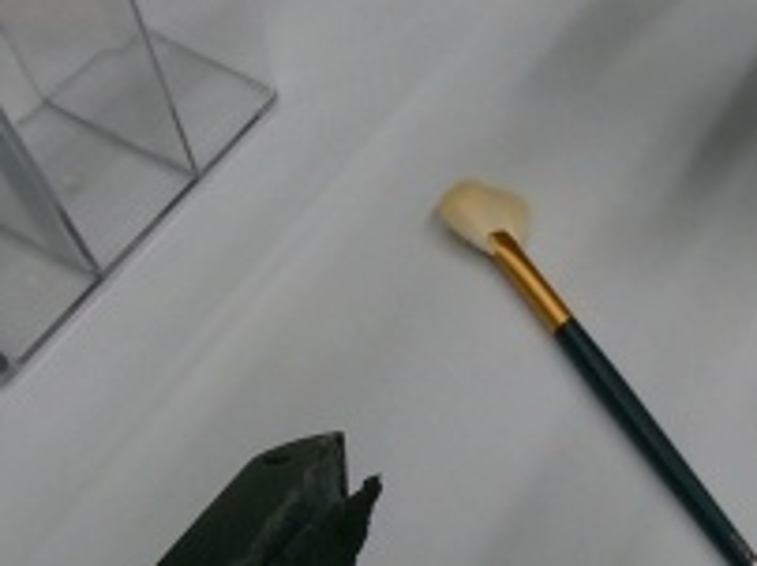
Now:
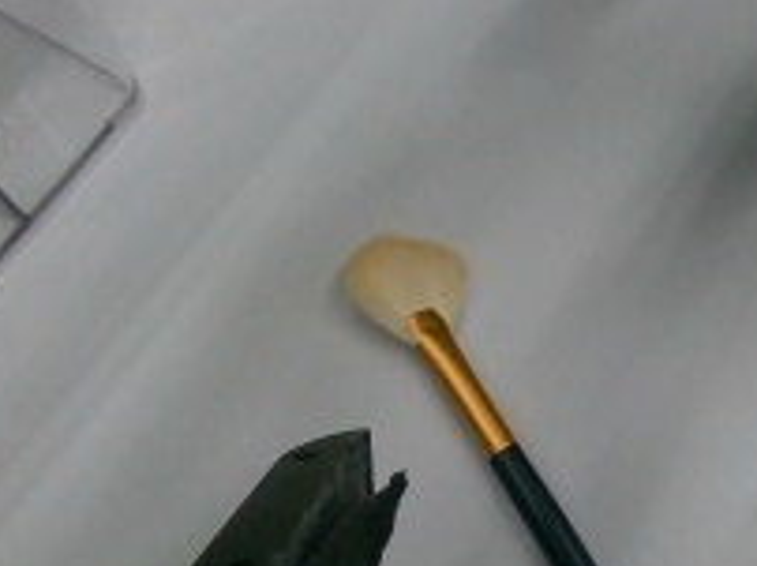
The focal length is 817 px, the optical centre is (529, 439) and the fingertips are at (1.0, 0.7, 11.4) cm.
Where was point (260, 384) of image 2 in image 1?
[374, 285]
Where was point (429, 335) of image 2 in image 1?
[505, 247]
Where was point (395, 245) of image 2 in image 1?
[477, 186]
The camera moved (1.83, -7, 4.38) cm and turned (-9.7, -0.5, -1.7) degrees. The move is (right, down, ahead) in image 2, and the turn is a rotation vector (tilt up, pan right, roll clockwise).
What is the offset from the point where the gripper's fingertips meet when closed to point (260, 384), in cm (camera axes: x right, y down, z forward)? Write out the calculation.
Match in image 1: (374, 285)
Lens distortion: small
With the camera's turn undone = (374, 285) rotated by (9.7, 0.5, 1.7) degrees = (381, 131)
Shift in y = 131 − 384 = -253 px
Pixels from centre = 131 − 439 = -308 px
Depth = (focal length × move down − pixels from centre × move ahead) ÷ shift = (817 × (-7) − (-308) × 4.38) ÷ (-253) = (-5719 − (-1349.04)) ÷ (-253) = -4369.96 ÷ (-253) = 17.3 cm
Right of the camera = (x − centre x) × depth ÷ focal length = (260 − 529) × 17.3 ÷ 817 = -5.7 cm
Down from the camera = (y − centre y) × depth ÷ focal length = (384 − 439) × 17.3 ÷ 817 = -1.2 cm
Offset = (right, down, depth) − fingertips = (-5.7, -1.2, 17.3) − (1.0, 0.7, 11.4) = (-6.7, -1.9, 5.9) cm
Would closing now pinch that exact spot? no
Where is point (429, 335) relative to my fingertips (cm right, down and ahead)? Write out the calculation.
Match in image 1: (505, 247)
Lens distortion: small
With the camera's turn undone = (505, 247) rotated by (9.7, 0.5, 1.7) degrees = (519, 93)
Shift in y = 93 − 335 = -242 px
Pixels from centre = 93 − 439 = -346 px
Depth = (focal length × move down − pixels from centre × move ahead) ÷ shift = (817 × (-7) − (-346) × 4.38) ÷ (-242) = (-5719 − (-1515.48)) ÷ (-242) = -4203.52 ÷ (-242) = 17.4 cm
Right of the camera = (x − centre x) × depth ÷ focal length = (429 − 529) × 17.4 ÷ 817 = -2.1 cm
Down from the camera = (y − centre y) × depth ÷ focal length = (335 − 439) × 17.4 ÷ 817 = -2.2 cm
Offset = (right, down, depth) − fingertips = (-2.1, -2.2, 17.4) − (1.0, 0.7, 11.4) = (-3.1, -2.9, 6.0) cm
Would closing now pinch that exact spot? no
